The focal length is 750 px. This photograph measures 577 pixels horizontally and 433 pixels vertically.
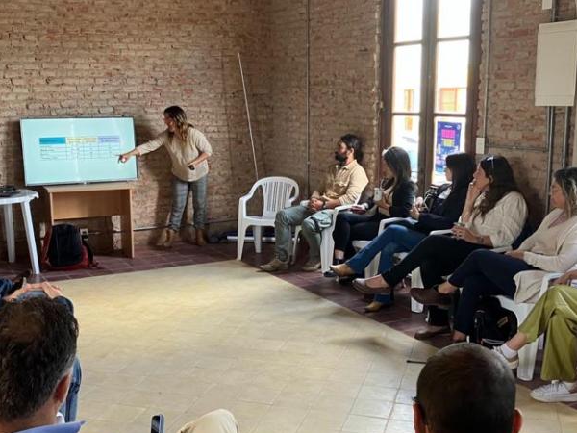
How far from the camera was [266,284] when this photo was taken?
6.64 meters

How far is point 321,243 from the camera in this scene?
22.6 ft

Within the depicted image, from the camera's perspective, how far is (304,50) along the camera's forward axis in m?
8.34

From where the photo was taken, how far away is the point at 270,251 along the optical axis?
7.99m

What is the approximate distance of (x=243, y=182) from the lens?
907cm

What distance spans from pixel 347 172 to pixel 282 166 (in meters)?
2.02

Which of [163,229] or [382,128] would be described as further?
[163,229]

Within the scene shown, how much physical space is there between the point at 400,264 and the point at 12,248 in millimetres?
4381

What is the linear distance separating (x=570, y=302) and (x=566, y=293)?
2.0 inches

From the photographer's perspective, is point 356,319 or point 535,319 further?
point 356,319

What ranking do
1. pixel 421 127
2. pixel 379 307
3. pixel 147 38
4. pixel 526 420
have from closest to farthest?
pixel 526 420 → pixel 379 307 → pixel 421 127 → pixel 147 38

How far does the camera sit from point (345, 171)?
7.08 metres

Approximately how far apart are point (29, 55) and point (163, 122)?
157cm

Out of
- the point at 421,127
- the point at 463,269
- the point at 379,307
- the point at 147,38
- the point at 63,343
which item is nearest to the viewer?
the point at 63,343

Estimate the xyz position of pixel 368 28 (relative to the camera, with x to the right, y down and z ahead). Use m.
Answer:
(0.77, -1.79, 7.30)

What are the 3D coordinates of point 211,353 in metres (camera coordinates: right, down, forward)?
(-0.50, 0.89, 4.85)

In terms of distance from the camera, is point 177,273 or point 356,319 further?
point 177,273

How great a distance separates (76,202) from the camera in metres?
7.92

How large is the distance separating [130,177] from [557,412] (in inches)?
216

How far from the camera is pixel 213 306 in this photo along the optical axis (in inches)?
235

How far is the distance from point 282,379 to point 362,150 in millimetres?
3523

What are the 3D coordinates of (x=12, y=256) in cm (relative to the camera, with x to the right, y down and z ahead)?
(-286, 41, 778)

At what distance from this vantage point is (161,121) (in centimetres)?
852
